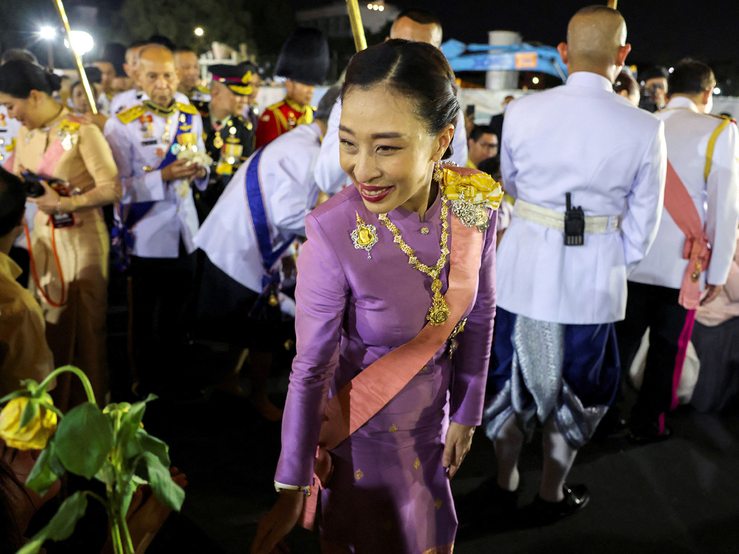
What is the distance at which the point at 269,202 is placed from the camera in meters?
3.02

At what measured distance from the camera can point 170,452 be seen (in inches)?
125

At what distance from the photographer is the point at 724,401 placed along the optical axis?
12.3ft

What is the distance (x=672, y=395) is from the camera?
3330 millimetres

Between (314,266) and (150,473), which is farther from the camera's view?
(314,266)

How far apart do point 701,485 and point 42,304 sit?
3.37m

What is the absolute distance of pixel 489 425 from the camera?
2739 mm

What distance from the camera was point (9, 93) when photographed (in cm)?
306

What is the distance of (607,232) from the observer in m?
2.47

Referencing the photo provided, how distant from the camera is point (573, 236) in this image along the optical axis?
245cm

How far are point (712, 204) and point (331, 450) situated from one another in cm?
231

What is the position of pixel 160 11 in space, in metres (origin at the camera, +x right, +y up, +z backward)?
(-9.70, 12.35, -29.41)

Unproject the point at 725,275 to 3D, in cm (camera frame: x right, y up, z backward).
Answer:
(171, 1, -299)

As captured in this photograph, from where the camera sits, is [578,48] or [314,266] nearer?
[314,266]

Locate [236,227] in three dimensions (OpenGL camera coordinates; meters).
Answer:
(-0.66, 0.24, -3.12)

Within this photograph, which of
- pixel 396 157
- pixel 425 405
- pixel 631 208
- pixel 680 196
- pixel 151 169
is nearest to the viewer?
pixel 396 157

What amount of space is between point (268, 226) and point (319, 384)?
181 cm

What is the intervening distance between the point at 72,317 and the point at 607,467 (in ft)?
9.19

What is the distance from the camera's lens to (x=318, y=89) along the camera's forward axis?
1215cm

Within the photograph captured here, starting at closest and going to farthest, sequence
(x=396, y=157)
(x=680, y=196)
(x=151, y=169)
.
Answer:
(x=396, y=157), (x=680, y=196), (x=151, y=169)

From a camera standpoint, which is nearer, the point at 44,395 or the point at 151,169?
the point at 44,395

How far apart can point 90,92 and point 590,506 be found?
11.4ft

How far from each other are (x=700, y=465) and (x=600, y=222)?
157 centimetres
